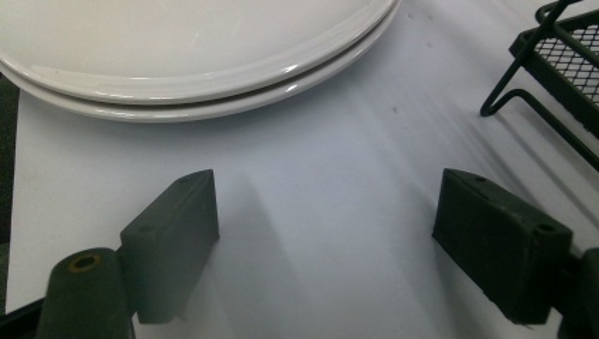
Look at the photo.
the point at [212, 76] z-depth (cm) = 10.4
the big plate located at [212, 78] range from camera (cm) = 10.4
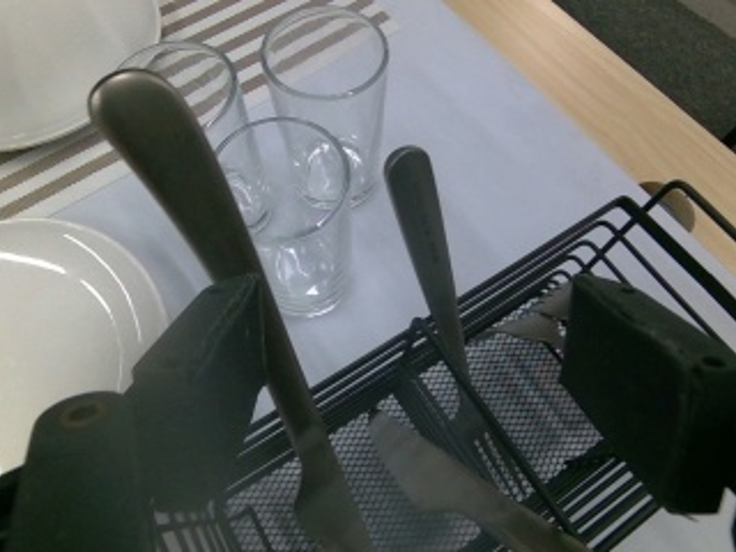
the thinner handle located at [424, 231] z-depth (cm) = 14.0
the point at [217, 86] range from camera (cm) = 26.0
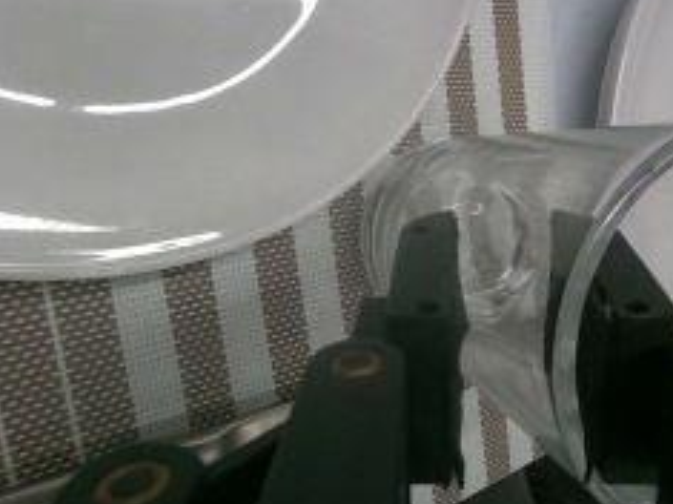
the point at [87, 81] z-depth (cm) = 14.1
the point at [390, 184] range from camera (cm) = 17.5
